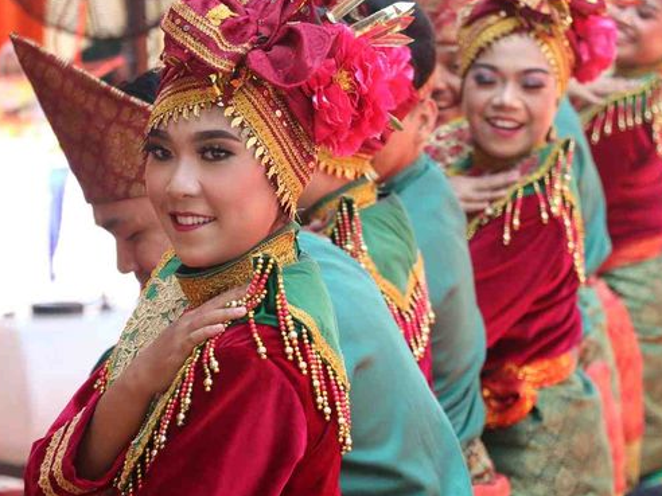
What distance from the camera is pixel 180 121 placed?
73.9 inches

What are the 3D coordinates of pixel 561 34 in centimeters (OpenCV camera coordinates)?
(56, -52, 348)

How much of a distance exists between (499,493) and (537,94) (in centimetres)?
100

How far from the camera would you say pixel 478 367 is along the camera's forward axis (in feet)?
9.98

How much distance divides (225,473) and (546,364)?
188 cm

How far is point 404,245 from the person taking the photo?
8.84 feet

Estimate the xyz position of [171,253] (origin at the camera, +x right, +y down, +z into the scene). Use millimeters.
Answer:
(-249, 8, 2213)

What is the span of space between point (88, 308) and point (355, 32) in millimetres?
2760

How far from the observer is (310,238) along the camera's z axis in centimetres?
227

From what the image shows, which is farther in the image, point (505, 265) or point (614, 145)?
point (614, 145)

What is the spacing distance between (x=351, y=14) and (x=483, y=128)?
955mm

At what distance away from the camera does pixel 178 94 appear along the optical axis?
74.8 inches

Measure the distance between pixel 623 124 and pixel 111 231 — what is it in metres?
2.33

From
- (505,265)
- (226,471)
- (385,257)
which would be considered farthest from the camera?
(505,265)

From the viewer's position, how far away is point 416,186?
2.96m

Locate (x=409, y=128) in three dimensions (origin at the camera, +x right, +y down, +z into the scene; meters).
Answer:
(0.16, -0.25, 2.97)

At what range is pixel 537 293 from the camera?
3.42 meters

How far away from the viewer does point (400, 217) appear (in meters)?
2.72

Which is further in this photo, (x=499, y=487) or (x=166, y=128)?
(x=499, y=487)

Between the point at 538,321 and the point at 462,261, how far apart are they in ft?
1.80

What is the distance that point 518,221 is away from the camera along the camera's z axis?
342 cm

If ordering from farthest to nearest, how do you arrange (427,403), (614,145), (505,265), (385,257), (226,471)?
(614,145) → (505,265) → (385,257) → (427,403) → (226,471)

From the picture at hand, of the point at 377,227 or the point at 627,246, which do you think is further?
the point at 627,246
